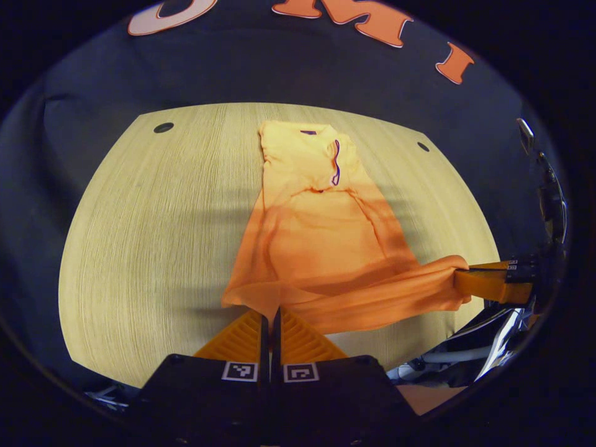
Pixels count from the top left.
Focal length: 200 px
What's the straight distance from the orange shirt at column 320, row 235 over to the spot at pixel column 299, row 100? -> Roughly 19.4 inches
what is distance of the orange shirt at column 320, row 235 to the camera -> Roughly 11.5 inches
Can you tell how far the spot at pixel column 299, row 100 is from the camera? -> Roughly 19.7 inches
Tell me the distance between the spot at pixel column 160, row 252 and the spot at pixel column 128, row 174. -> Roughly 9.6 inches
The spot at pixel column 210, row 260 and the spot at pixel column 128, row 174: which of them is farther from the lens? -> The spot at pixel column 128, row 174
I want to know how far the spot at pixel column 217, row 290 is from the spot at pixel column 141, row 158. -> Roughly 15.0 inches
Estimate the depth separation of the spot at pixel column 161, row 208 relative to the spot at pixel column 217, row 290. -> Roughly 1.7 inches
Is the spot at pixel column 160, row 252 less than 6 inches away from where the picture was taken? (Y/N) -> N
